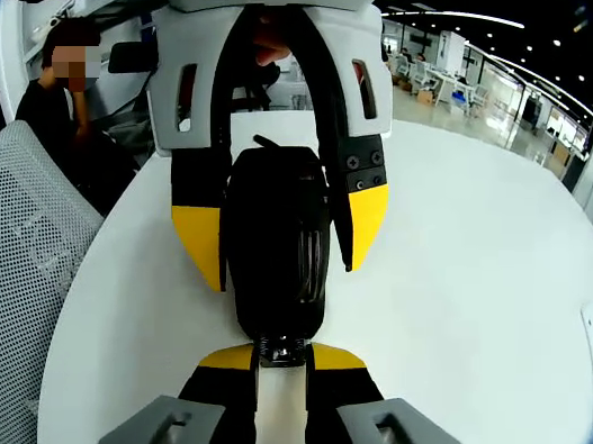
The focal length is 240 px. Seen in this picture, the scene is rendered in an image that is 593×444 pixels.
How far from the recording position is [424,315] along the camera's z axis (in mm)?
136

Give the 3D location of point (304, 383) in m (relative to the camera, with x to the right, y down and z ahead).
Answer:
(0.006, 0.089, 0.110)

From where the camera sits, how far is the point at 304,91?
0.99 metres

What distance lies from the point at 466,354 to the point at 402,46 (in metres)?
6.09

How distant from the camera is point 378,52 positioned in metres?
0.08

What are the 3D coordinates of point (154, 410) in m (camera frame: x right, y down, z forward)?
(-0.038, 0.052, 0.040)

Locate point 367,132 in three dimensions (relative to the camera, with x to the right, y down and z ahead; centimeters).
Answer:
(3.1, -3.9, 9.6)

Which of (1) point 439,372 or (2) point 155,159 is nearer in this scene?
(1) point 439,372

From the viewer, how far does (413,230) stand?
0.621ft

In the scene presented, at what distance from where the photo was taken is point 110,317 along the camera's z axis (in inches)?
4.77

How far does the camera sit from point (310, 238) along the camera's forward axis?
10.6 centimetres

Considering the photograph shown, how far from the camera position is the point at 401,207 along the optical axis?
0.21 metres

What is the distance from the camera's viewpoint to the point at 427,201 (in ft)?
0.72

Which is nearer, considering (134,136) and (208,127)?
(208,127)

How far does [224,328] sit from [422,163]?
0.971 feet

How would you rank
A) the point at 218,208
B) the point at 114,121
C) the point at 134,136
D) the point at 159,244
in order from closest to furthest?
the point at 218,208
the point at 159,244
the point at 114,121
the point at 134,136

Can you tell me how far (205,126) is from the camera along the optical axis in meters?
0.09

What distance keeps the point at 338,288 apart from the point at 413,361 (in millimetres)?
71

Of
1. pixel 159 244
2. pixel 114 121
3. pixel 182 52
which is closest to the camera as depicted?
pixel 182 52

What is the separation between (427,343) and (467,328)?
39mm

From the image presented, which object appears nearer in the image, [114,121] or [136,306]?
[136,306]

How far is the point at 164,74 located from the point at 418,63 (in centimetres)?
467.2

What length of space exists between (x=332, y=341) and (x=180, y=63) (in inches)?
6.31
